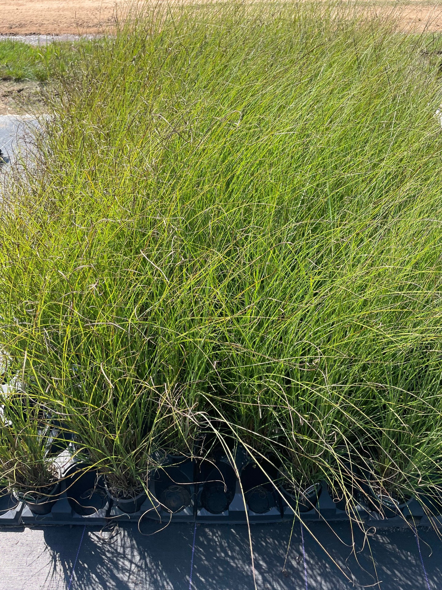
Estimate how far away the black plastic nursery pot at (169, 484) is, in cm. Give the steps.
Edge pixels: (171, 457), (171, 512)
Actual size ≈ 17.1 cm
Size in the image = 512 - 457 = 55 px
Focal length ≈ 450 px
Distance from the camera = focal length * actual size / size in the image = 450 * 17.1 / 55 = 139.9 cm
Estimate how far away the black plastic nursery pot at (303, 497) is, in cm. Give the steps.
Edge pixels: (280, 490), (321, 490)
Actual size ≈ 12.2 cm
Size in the image = 321 - 280 = 41 px
Distance from the camera = focal length * actual size / size in the image = 450 * 12.2 / 41 = 133.9 cm
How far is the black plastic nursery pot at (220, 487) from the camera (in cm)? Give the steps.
Edge pixels: (229, 464), (209, 512)
Actual size ≈ 16.2 cm
Size in the image = sqrt((229 - 209)^2 + (512 - 464)^2) = 52 px
Distance from the camera = focal length * actual size / size in the image = 450 * 16.2 / 52 = 140.2 cm
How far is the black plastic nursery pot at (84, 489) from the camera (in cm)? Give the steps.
Edge pixels: (84, 463), (84, 515)
Actual size ≈ 16.1 cm
Size in the image = 515 - 463 = 52 px
Distance from the camera = focal length * actual size / size in the image = 450 * 16.1 / 52 = 139.3 cm
